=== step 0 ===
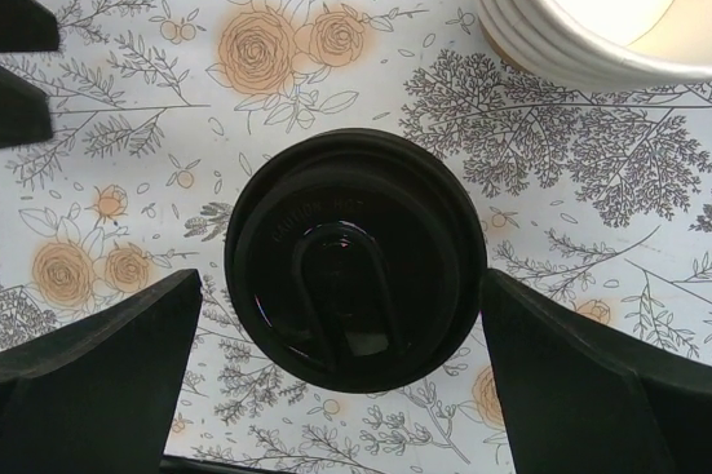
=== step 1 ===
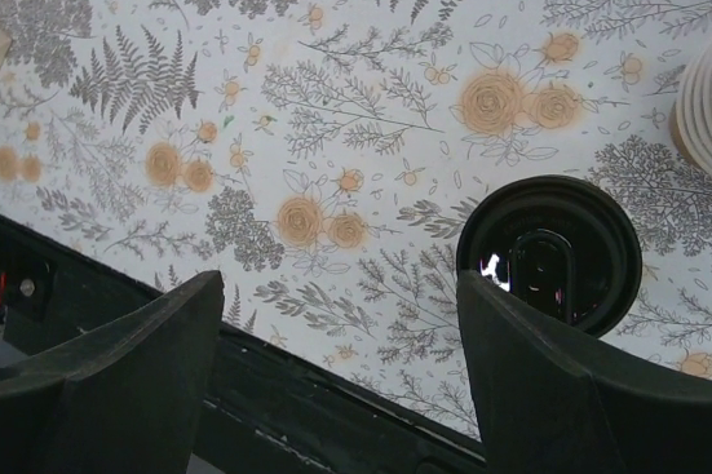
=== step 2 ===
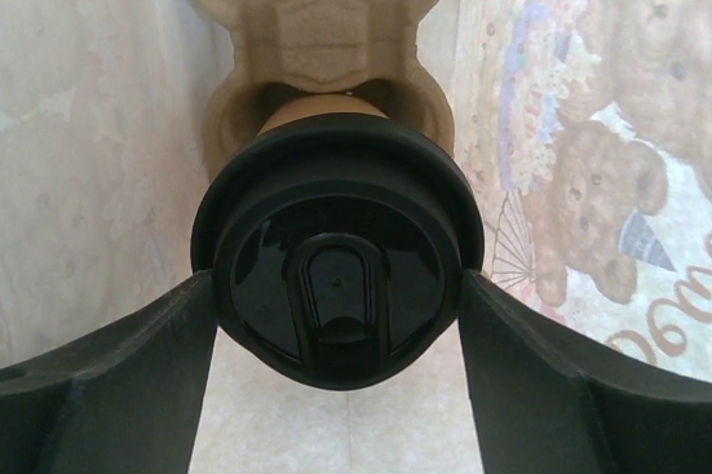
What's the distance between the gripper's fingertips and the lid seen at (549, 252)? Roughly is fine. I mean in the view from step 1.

6 inches, roughly.

